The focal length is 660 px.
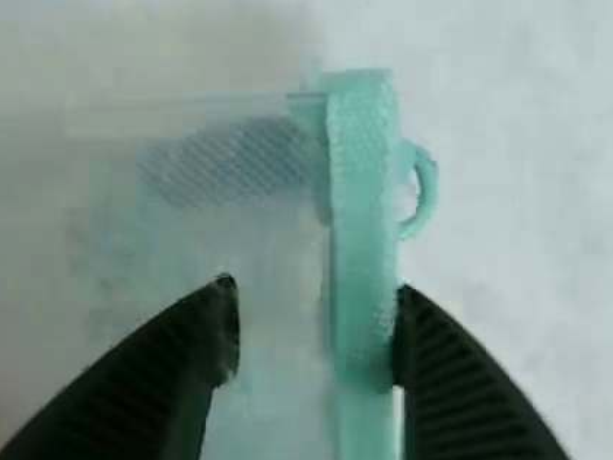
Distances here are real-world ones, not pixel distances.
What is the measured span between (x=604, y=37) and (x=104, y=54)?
117 mm

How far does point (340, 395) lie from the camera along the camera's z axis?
13.1 cm

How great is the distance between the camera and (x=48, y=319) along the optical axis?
166 mm

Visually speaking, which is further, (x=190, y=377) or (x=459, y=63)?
(x=459, y=63)

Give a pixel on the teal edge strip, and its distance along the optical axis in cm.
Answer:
[356,216], 12.3 cm

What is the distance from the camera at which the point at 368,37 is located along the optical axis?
0.509 feet

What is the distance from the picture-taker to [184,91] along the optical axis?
16.0 centimetres

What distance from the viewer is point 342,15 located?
15.4 centimetres

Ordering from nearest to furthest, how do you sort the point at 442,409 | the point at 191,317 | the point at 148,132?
the point at 442,409 < the point at 191,317 < the point at 148,132

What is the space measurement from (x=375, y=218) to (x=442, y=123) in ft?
0.15

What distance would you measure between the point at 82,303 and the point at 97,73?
2.24 inches

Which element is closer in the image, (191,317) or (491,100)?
(191,317)

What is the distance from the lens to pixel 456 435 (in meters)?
0.09

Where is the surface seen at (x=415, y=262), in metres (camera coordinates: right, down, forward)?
(0.028, 0.008, 0.167)

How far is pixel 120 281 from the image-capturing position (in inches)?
6.37

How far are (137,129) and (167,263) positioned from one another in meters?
0.03

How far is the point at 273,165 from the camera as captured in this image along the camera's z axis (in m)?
0.15

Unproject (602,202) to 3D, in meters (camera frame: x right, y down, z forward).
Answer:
(0.071, -0.007, 0.160)
